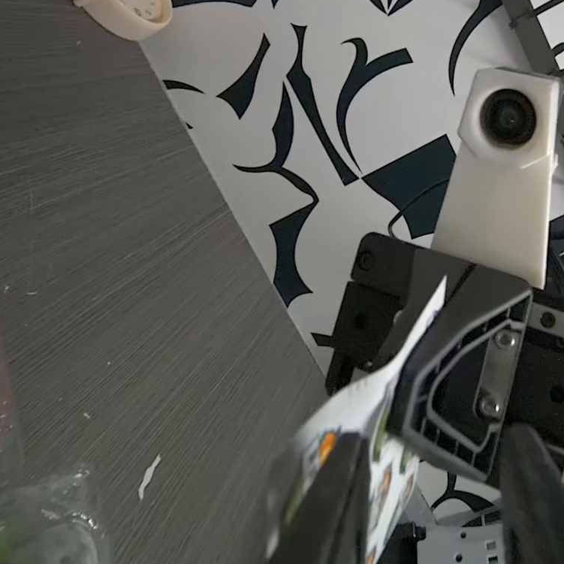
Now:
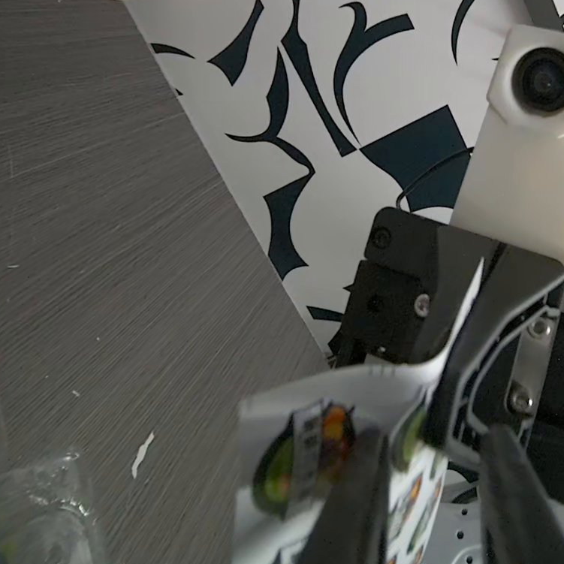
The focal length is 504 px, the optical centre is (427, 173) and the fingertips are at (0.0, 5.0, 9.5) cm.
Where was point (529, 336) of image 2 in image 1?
[495, 346]
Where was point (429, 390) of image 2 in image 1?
[390, 388]
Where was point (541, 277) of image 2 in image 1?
[505, 293]
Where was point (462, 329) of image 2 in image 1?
[424, 336]
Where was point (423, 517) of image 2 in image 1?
[396, 509]
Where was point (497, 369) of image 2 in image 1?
[461, 375]
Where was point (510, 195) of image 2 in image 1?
[482, 221]
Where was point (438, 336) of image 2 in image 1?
[400, 341]
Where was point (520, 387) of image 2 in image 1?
[488, 394]
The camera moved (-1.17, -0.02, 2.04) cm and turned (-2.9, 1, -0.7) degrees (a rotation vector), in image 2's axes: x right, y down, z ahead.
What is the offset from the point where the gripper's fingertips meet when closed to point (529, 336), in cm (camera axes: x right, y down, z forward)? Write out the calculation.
Same point in image 1: (495, 346)
Lens distortion: small
Without the rotation = (495, 346) rotated by (2.9, -1, 0.7) degrees = (483, 318)
Disparity in x = 483 - 529 = -46 px
Pixels from centre = 483 - 427 = 56 px
Depth = (focal length · move right - pixels from centre · move ahead) / disparity = (504 · (-1.17) - 56 · 2.04) / (-46) = (-589.68 - 114.24) / (-46) = -703.92 / (-46) = 15.3 cm
Right of the camera ≈ 3.1 cm
Down from the camera ≈ 4.6 cm
From the fingertips = (right, down, depth) - fingertips = (3.1, 4.6, 15.3) - (0.0, 5.0, 9.5) = (3.1, -0.4, 5.8) cm
Would the fingertips close on that exact spot? no
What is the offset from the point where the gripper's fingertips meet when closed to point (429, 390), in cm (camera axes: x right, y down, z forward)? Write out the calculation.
Same point in image 1: (390, 388)
Lens distortion: small
Without the rotation = (390, 388) rotated by (2.9, -1, 0.7) degrees = (380, 358)
Disparity in x = 380 - 429 = -49 px
Pixels from centre = 380 - 427 = -47 px
Depth = (focal length · move right - pixels from centre · move ahead) / disparity = (504 · (-1.17) - (-47) · 2.04) / (-49) = (-589.68 - (-95.88)) / (-49) = -493.8 / (-49) = 10.1 cm
Right of the camera ≈ 0.0 cm
Down from the camera ≈ 4.1 cm
From the fingertips = (right, down, depth) - fingertips = (0.0, 4.1, 10.1) - (0.0, 5.0, 9.5) = (0.0, -0.9, 0.6) cm
Would the fingertips close on that exact spot? maybe
